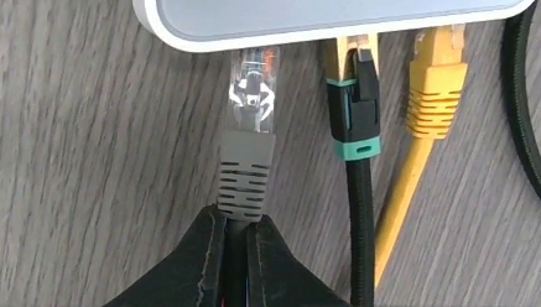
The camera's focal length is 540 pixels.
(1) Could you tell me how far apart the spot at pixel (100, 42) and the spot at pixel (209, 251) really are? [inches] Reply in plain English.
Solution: The spot at pixel (100, 42) and the spot at pixel (209, 251) are 2.3 inches apart.
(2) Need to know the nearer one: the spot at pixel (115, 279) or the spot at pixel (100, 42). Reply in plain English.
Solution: The nearer to the camera, of the spot at pixel (115, 279) and the spot at pixel (100, 42), is the spot at pixel (100, 42).
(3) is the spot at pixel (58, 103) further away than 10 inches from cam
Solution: no
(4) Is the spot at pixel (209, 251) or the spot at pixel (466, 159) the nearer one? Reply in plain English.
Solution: Of the spot at pixel (466, 159) and the spot at pixel (209, 251), the one nearer the lens is the spot at pixel (209, 251).
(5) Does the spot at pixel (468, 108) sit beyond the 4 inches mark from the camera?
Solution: yes
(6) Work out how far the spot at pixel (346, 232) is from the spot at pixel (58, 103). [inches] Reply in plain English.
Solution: The real-world distance between the spot at pixel (346, 232) and the spot at pixel (58, 103) is approximately 3.8 inches.
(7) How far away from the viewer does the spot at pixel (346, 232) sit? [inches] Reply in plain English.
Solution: In camera coordinates, the spot at pixel (346, 232) has a depth of 6.8 inches.
